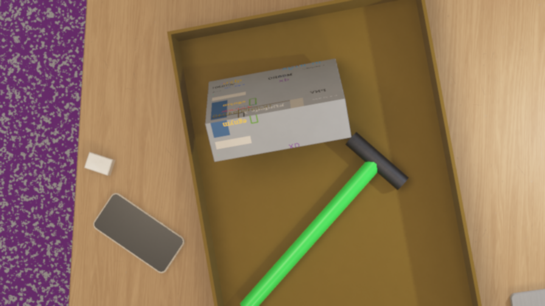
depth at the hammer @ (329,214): 1.51 m
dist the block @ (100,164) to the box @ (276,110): 0.34 m
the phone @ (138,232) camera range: 1.55 m
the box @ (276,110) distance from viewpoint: 1.37 m
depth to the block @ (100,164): 1.54 m
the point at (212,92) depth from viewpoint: 1.48 m
